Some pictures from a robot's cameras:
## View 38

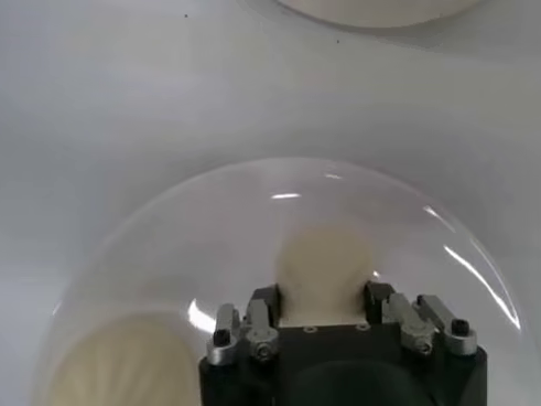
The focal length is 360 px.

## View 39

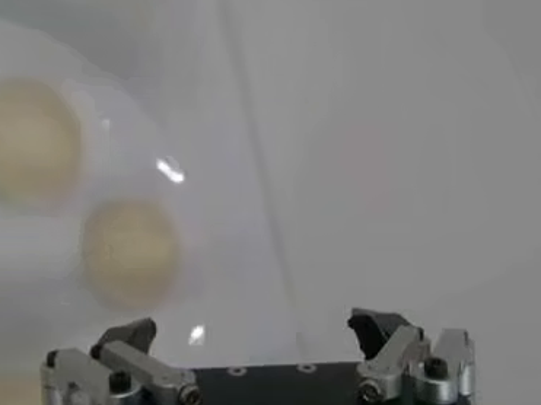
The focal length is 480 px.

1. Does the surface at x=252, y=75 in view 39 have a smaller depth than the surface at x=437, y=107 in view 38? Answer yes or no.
no
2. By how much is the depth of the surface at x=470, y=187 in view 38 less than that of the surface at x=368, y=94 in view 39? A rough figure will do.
277 mm
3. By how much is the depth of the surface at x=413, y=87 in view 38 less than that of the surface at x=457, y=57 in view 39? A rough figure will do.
221 mm
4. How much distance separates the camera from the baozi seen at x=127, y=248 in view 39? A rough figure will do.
around 391 mm
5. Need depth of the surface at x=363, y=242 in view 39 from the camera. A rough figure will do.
around 554 mm
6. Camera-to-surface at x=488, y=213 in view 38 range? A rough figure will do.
around 254 mm
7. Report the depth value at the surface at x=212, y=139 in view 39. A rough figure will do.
around 555 mm
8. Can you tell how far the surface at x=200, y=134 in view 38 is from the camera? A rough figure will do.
around 259 mm
